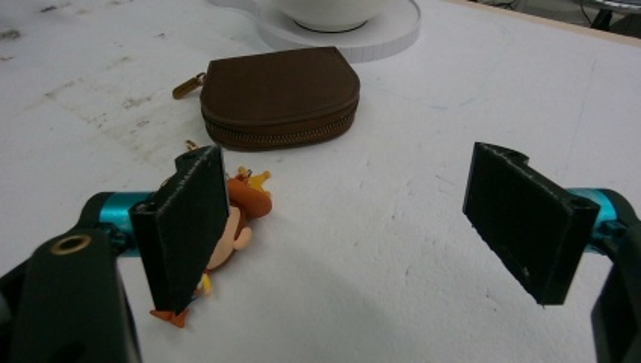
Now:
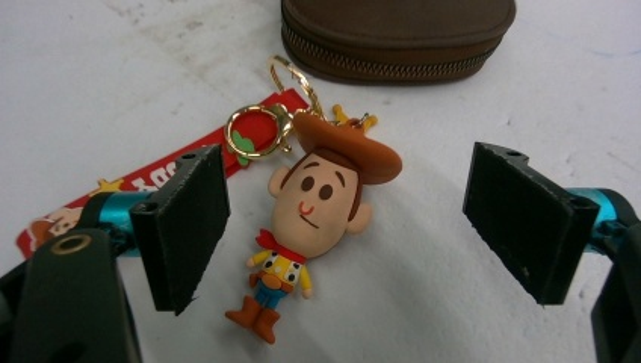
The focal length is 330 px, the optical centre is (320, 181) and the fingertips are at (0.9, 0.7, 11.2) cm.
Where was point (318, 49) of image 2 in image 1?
[225, 131]
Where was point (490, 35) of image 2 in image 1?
[341, 106]
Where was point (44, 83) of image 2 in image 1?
[29, 177]
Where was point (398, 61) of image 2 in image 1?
[282, 131]
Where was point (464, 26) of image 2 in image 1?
[322, 103]
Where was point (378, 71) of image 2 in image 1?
[271, 140]
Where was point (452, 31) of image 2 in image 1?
[313, 107]
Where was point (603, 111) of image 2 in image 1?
[436, 147]
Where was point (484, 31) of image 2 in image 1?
[337, 104]
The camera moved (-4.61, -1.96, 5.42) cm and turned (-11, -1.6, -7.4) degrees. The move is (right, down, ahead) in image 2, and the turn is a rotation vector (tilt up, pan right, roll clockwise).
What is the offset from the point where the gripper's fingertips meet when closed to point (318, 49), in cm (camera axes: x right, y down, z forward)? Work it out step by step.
In image 1: (225, 131)
Lens distortion: small
Without the rotation = (225, 131) rotated by (11, 1.6, 7.4) degrees = (242, 52)
Disparity in x = 242 - 318 = -76 px
Pixels from centre = 242 - 320 = -78 px
Depth = (focal length * move right - pixels from centre * move ahead) / disparity = (330 * (-4.61) - (-78) * 5.42) / (-76) = (-1521.3 - (-422.76)) / (-76) = -1098.54 / (-76) = 14.5 cm
Right of the camera = (x - centre x) * depth / focal length = (318 - 320) * 14.5 / 330 = -0.1 cm
Down from the camera = (y - centre y) * depth / focal length = (49 - 181) * 14.5 / 330 = -5.8 cm
Offset = (right, down, depth) - fingertips = (-0.1, -5.8, 14.5) - (0.9, 0.7, 11.2) = (-1.0, -6.5, 3.3) cm
Between the fingers? no
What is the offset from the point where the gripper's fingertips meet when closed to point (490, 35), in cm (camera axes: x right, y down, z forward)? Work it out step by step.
In image 1: (341, 106)
Lens distortion: small
Without the rotation = (341, 106) rotated by (11, 1.6, 7.4) degrees = (366, 40)
Disparity in x = 366 - 490 = -124 px
Pixels from centre = 366 - 320 = 46 px
Depth = (focal length * move right - pixels from centre * move ahead) / disparity = (330 * (-4.61) - 46 * 5.42) / (-124) = (-1521.3 - 249.32) / (-124) = -1770.62 / (-124) = 14.3 cm
Right of the camera ~ 7.5 cm
Down from the camera ~ -6.4 cm
Offset = (right, down, depth) - fingertips = (7.5, -6.4, 14.3) - (0.9, 0.7, 11.2) = (6.6, -7.1, 3.1) cm
Between the fingers? no
